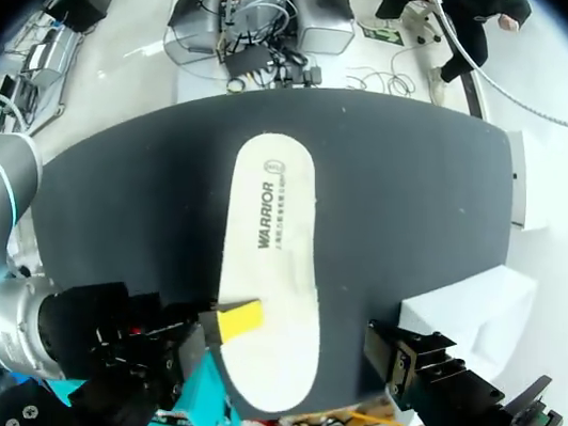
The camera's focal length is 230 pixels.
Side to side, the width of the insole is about 71 mm.
